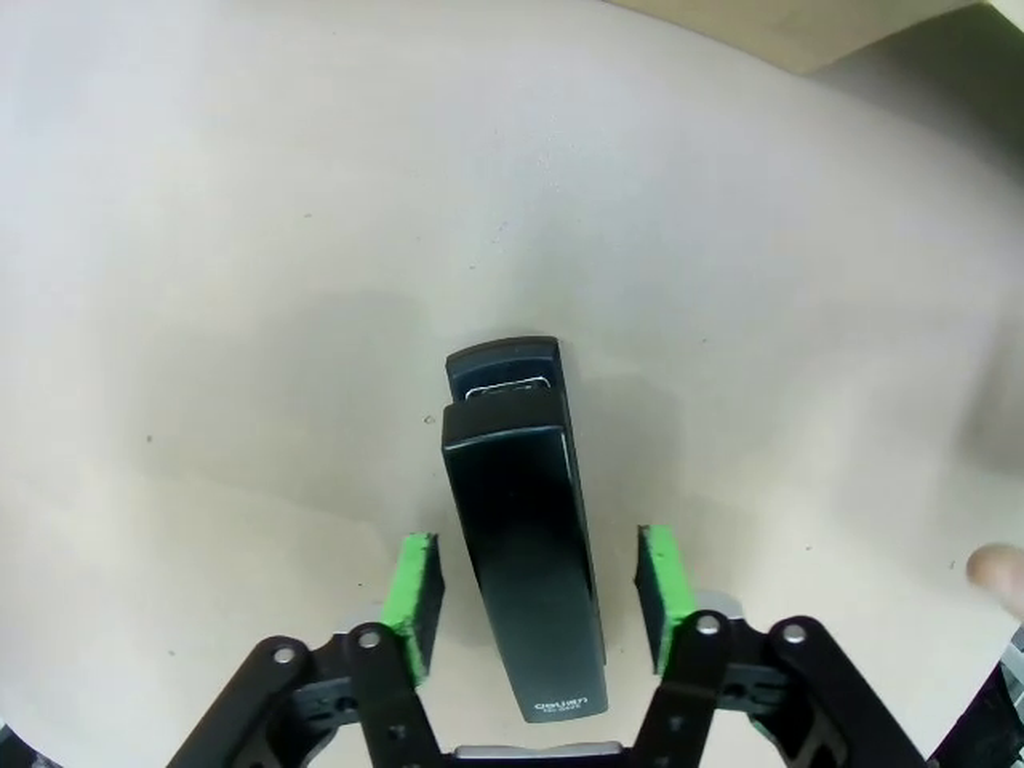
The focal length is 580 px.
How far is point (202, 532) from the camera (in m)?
0.19
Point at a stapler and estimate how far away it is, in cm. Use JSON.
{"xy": [522, 527], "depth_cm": 12.7}
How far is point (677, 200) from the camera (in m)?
0.16
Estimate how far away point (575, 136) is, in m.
0.15
